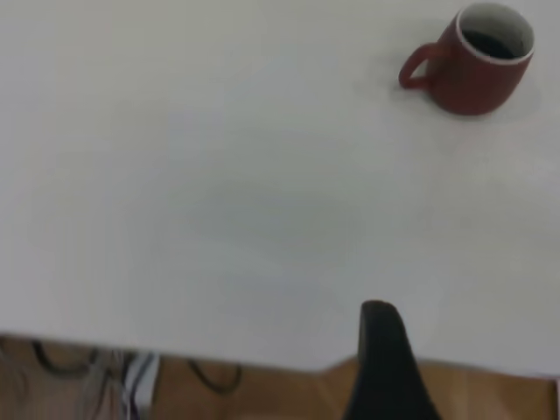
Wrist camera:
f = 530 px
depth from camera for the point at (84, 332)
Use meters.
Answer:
0.459 meters.
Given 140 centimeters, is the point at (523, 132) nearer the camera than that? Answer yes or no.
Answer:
Yes.
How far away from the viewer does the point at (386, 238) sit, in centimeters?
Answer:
51.3 centimeters.
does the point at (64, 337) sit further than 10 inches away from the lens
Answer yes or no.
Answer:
Yes.
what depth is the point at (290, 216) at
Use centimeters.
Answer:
51.5 centimeters.
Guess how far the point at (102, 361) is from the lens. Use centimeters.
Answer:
145.4 centimeters.
